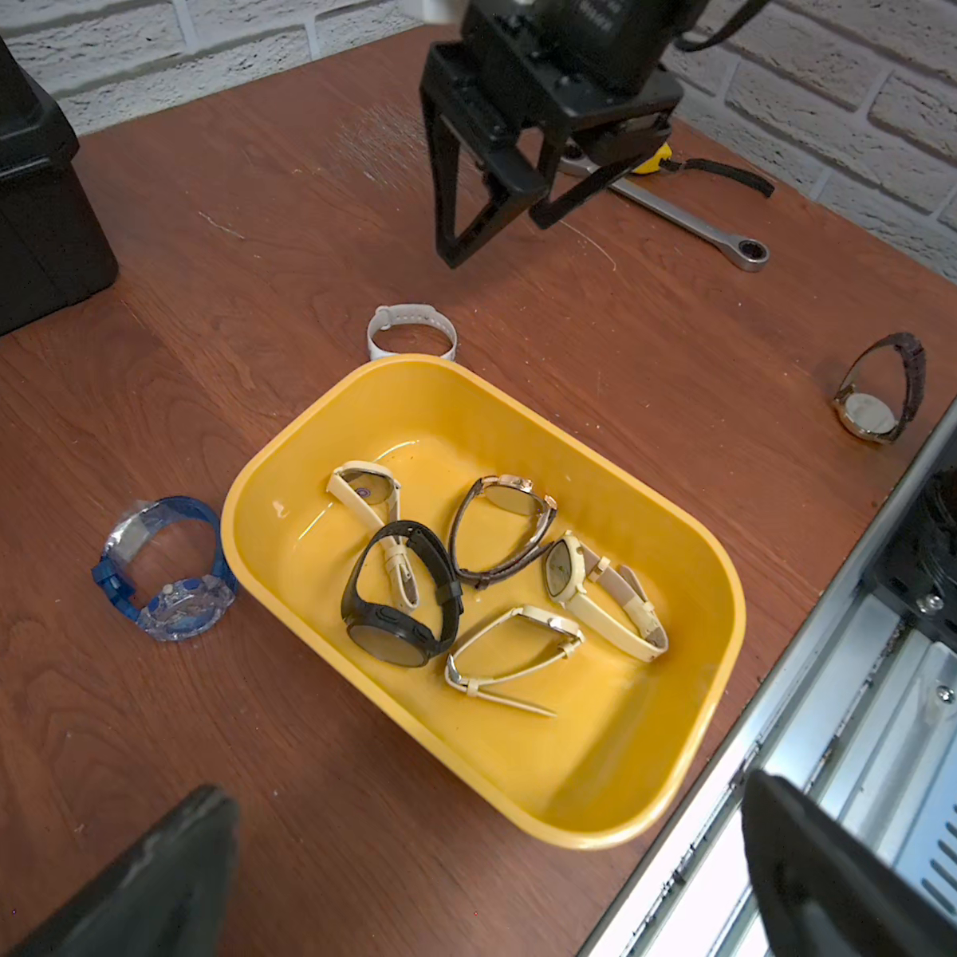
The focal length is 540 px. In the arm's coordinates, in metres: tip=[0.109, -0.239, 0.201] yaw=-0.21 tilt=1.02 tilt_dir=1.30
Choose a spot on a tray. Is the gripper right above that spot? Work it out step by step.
Tray: pixel (578, 775)
Going straight down, the gripper lands at: (459, 820)
Gap right in the picture ≈ 0.058 m
Gap up in the picture ≈ 0.019 m
Picture right, in the arm's axes = (cos(yaw), sin(yaw)) = (cos(-0.21), sin(-0.21)) = (0.978, -0.208)
Picture up, in the arm's axes = (-sin(yaw), cos(yaw)) = (0.208, 0.978)
Move = gap right × picture right + gap up × picture up = 0.058 × (0.978, -0.208) + 0.019 × (0.208, 0.978) = (0.061, 0.007) m
Goal = tip + move = (0.109, -0.239) + (0.061, 0.007) = (0.170, -0.232) m
Length of the move = √(0.061² + 0.007²) = 0.061 m
Lined up (within 0.02 m)? 0.061 ≥ 0.02, so no
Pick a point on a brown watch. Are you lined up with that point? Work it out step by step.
Brown watch: pixel (865, 413)
Going straight down, the gripper lands at: (459, 820)
Gap right in the picture ≈ 0.297 m
Gap up in the picture ≈ 0.248 m
Picture right, in the arm's axes = (cos(yaw), sin(yaw)) = (cos(-0.21), sin(-0.21)) = (0.978, -0.208)
Picture up, in the arm's axes = (-sin(yaw), cos(yaw)) = (0.208, 0.978)
Move = gap right × picture right + gap up × picture up = 0.297 × (0.978, -0.208) + 0.248 × (0.208, 0.978) = (0.342, 0.181) m
Goal = tip + move = (0.109, -0.239) + (0.342, 0.181) = (0.451, -0.058) m
Length of the move = √(0.342² + 0.181²) = 0.387 m
Lined up (within 0.02 m)? 0.387 ≥ 0.02, so no
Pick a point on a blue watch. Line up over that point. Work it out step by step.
Blue watch: pixel (190, 603)
Going straight down, the gripper lands at: (459, 820)
Gap right in the picture ≈ -0.142 m
Gap up in the picture ≈ 0.088 m
Picture right, in the arm's axes = (cos(yaw), sin(yaw)) = (cos(-0.21), sin(-0.21)) = (0.978, -0.208)
Picture up, in the arm's axes = (-sin(yaw), cos(yaw)) = (0.208, 0.978)
Move = gap right × picture right + gap up × picture up = -0.142 × (0.978, -0.208) + 0.088 × (0.208, 0.978) = (-0.121, 0.116) m
Goal = tip + move = (0.109, -0.239) + (-0.121, 0.116) = (-0.012, -0.123) m
Length of the move = √((-0.121)² + 0.116²) = 0.168 m
Lined up before moving (within 0.02 m)? 0.168 ≥ 0.02, so no
